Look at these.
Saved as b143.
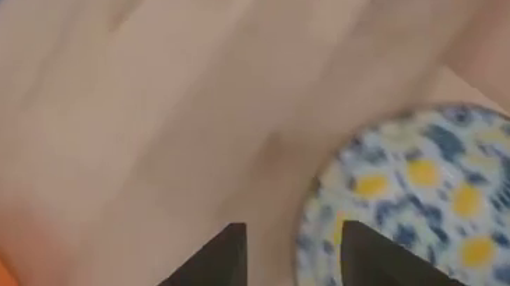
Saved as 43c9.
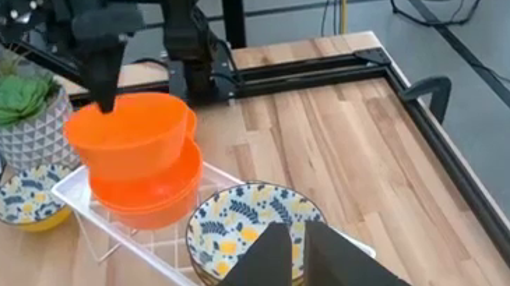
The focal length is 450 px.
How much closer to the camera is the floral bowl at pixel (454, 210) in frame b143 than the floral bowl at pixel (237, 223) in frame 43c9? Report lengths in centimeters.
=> 21.3 centimetres
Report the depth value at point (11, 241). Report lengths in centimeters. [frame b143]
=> 22.3 centimetres
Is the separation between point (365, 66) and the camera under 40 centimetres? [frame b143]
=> yes
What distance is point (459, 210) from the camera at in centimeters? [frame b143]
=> 21.6 centimetres
